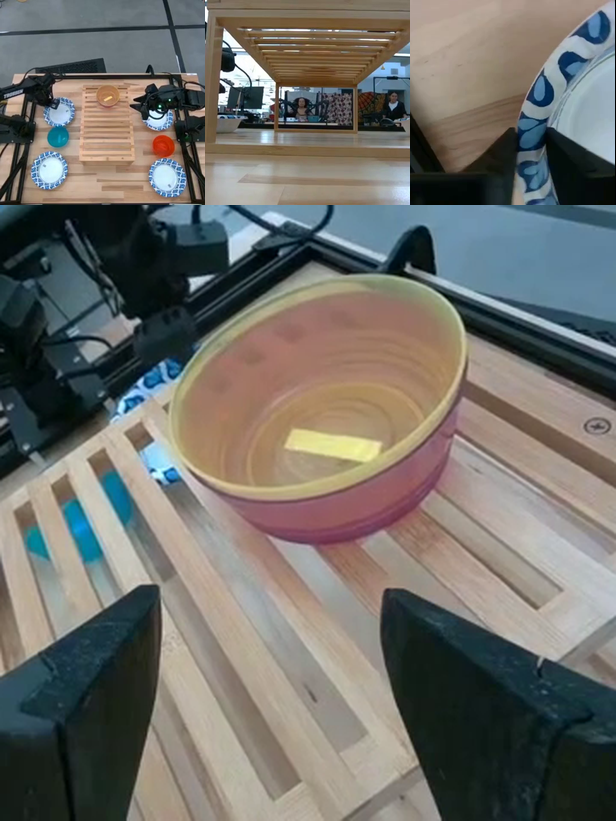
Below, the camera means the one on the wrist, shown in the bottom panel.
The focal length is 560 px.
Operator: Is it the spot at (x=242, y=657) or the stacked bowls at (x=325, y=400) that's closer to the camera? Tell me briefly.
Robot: the spot at (x=242, y=657)
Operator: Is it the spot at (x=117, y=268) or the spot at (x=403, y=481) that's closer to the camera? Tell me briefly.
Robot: the spot at (x=403, y=481)
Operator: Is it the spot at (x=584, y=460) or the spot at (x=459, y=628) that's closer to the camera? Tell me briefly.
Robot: the spot at (x=459, y=628)
